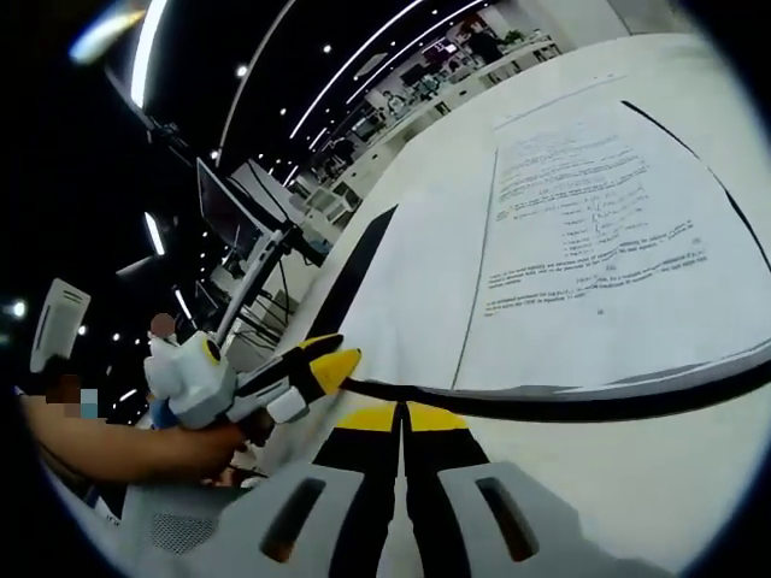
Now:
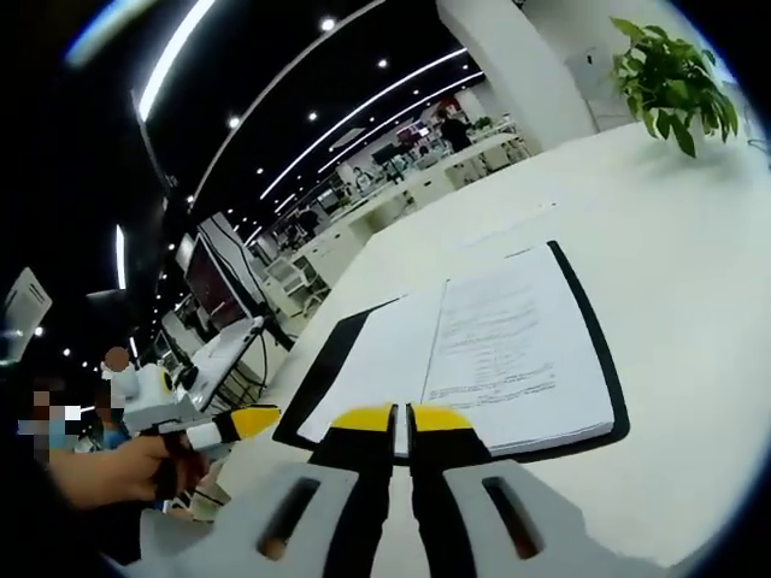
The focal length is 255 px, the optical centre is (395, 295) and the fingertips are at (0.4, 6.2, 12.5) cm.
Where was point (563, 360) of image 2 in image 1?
[702, 218]
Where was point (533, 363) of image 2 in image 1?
[658, 221]
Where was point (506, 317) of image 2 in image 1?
[594, 167]
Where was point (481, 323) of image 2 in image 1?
[557, 177]
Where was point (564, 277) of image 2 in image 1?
[658, 127]
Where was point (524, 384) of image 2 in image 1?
[654, 256]
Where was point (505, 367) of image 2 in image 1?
[614, 229]
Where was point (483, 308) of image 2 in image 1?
[556, 162]
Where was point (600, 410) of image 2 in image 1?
out of view
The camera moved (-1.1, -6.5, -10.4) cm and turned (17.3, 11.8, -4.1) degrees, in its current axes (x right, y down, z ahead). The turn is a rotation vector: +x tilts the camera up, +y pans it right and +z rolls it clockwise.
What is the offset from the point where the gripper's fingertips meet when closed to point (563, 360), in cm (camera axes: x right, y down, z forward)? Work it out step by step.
In image 1: (702, 218)
Lens distortion: too large to triangulate
Estimated depth ≈ 18.8 cm
Right of the camera ≈ 15.2 cm
Down from the camera ≈ 5.9 cm
From the fingertips = (right, down, depth) − fingertips = (15.2, 5.9, 18.8) − (0.4, 6.2, 12.5) = (14.8, -0.3, 6.3) cm
Would closing now pinch that exact spot? no
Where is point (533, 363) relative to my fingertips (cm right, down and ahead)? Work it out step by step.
In image 1: (658, 221)
Lens distortion: too large to triangulate
Estimated depth ≈ 20.9 cm
Right of the camera ≈ 13.0 cm
Down from the camera ≈ 6.4 cm
From the fingertips = (right, down, depth) − fingertips = (13.0, 6.4, 20.9) − (0.4, 6.2, 12.5) = (12.6, 0.2, 8.4) cm
Would closing now pinch that exact spot? no
